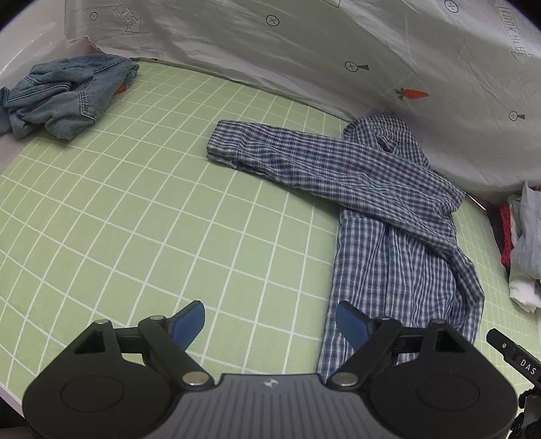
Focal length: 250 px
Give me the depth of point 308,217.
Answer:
12.7 in
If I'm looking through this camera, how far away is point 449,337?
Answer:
2.9 in
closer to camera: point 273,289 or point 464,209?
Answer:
point 273,289
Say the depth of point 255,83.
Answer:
18.4 in
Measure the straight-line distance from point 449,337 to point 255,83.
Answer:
22.2 in
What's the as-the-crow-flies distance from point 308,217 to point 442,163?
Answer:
18.2 in
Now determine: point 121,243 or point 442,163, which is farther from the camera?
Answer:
point 442,163
